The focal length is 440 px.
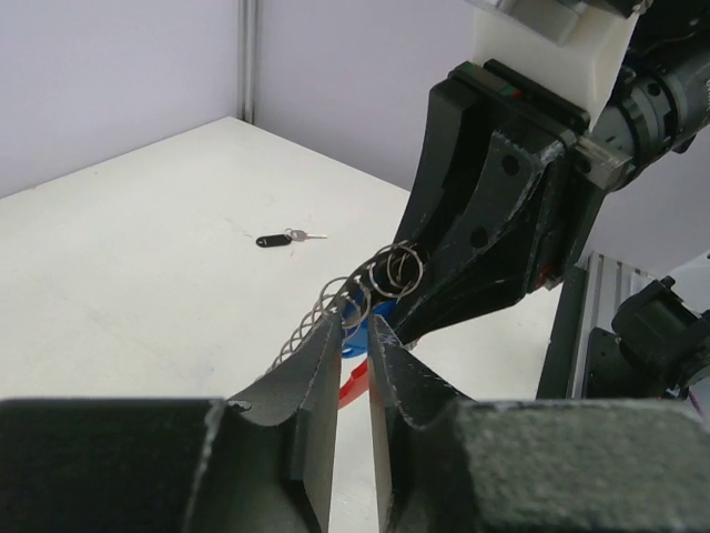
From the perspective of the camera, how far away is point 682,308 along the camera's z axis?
40.2 centimetres

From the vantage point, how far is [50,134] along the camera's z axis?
23.16 inches

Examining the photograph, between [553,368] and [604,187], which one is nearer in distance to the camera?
[604,187]

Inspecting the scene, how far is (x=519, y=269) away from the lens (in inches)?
7.68

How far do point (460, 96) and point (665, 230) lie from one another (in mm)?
671

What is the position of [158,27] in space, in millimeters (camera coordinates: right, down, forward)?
(-306, -377, 660)

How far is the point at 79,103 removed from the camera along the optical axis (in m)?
0.605

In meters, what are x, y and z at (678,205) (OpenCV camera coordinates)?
(0.481, -0.101, 0.644)

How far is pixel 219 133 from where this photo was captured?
2.671 ft

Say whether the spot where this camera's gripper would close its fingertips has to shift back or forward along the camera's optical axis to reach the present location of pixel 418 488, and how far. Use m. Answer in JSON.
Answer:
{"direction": "back", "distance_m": 0.094}

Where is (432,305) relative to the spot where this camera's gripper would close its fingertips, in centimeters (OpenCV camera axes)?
(3.6, -0.2, 5.2)

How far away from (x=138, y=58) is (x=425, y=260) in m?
0.666

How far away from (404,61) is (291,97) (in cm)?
24.9

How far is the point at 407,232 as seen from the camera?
19.8cm

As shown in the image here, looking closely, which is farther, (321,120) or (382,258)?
(321,120)

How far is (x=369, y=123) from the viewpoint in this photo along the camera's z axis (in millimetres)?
809

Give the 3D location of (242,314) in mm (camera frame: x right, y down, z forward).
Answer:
(-130, 47, 492)

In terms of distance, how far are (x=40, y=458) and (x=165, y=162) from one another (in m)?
0.757

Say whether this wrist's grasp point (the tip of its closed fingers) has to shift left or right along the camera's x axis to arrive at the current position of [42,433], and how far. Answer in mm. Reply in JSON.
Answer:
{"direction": "left", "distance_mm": 22}

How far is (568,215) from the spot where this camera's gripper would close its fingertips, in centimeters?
10.1

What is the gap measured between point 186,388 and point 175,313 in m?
0.098

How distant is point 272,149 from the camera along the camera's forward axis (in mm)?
808

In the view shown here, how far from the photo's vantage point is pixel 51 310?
17.59 inches

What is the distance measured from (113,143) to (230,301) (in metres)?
0.378

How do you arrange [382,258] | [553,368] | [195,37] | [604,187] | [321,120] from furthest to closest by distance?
1. [321,120]
2. [195,37]
3. [553,368]
4. [382,258]
5. [604,187]

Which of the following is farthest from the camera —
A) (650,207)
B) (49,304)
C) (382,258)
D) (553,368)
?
(650,207)

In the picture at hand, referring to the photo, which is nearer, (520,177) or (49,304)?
(520,177)
